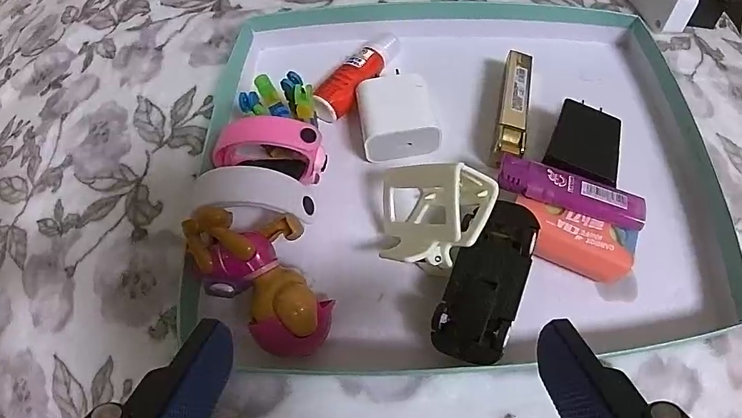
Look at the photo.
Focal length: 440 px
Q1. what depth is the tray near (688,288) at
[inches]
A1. 7.9

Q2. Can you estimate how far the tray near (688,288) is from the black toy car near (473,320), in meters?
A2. 0.135

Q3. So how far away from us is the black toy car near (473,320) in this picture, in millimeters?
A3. 179

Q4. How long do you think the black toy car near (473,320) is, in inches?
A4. 2.9

